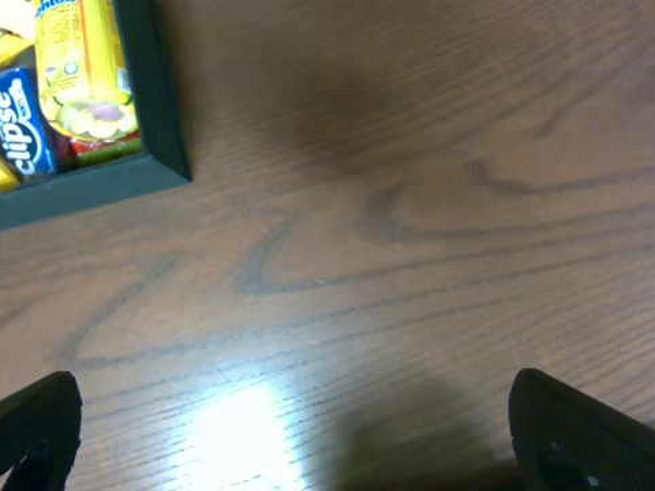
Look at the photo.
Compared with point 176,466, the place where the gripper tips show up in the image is higher.
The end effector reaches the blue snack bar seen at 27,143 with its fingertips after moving 15.8 cm left, 1.6 cm up and 19.2 cm forward.
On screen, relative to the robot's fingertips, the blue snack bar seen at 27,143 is higher.
